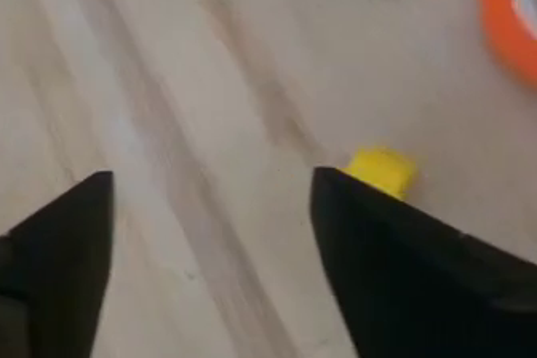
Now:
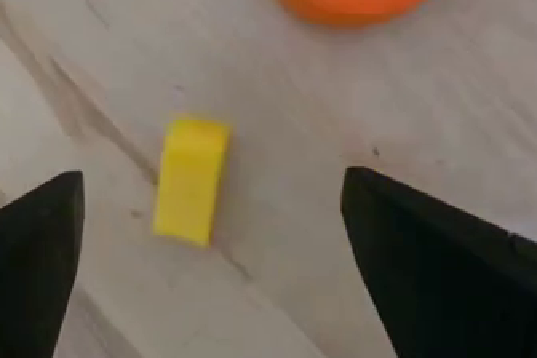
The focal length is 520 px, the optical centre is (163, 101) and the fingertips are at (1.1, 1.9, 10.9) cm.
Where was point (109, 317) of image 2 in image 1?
[270, 296]
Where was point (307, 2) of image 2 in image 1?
[520, 71]
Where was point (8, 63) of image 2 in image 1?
[232, 71]
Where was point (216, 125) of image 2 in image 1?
[402, 162]
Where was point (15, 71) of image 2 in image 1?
[236, 78]
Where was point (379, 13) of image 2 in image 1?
out of view
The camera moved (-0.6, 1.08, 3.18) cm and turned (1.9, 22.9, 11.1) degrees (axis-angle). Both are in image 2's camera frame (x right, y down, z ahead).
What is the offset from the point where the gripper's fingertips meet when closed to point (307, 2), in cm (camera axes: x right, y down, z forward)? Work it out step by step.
In image 1: (520, 71)
Lens distortion: small
With the camera's turn undone = (520, 71) rotated by (-1.9, -22.9, -11.1) degrees = (262, 53)
Disparity in y = 53 - 2 = 51 px
Pixels from centre = 53 - 101 = -48 px
Depth = (focal length · move down - pixels from centre · move ahead) / disparity = (520 · 1.08 - (-48) · 3.18) / 51 = (561.6 - (-152.64)) / 51 = 714.24 / 51 = 14.0 cm
Right of the camera = (x - centre x) · depth / focal length = (307 - 163) · 14.0 / 520 = 3.9 cm
Down from the camera = (y - centre y) · depth / focal length = (2 - 101) · 14.0 / 520 = -2.7 cm
Offset = (right, down, depth) - fingertips = (3.9, -2.7, 14.0) - (1.1, 1.9, 10.9) = (2.8, -4.6, 3.1) cm
Would the fingertips close on that exact spot? no
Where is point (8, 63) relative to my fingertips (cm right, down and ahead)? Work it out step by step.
In image 1: (232, 71)
Lens distortion: small
With the camera's turn undone = (232, 71) rotated by (-1.9, -22.9, -11.1) degrees = (16, 95)
Disparity in y = 95 - 63 = 32 px
Pixels from centre = 95 - 101 = -6 px
Depth = (focal length · move down - pixels from centre · move ahead) / disparity = (520 · 1.08 - (-6) · 3.18) / 32 = (561.6 - (-19.08)) / 32 = 580.68 / 32 = 18.1 cm
Right of the camera = (x - centre x) · depth / focal length = (8 - 163) · 18.1 / 520 = -5.4 cm
Down from the camera = (y - centre y) · depth / focal length = (63 - 101) · 18.1 / 520 = -1.3 cm
Offset = (right, down, depth) - fingertips = (-5.4, -1.3, 18.1) - (1.1, 1.9, 10.9) = (-6.5, -3.2, 7.2) cm
Would the fingertips close on that exact spot? no
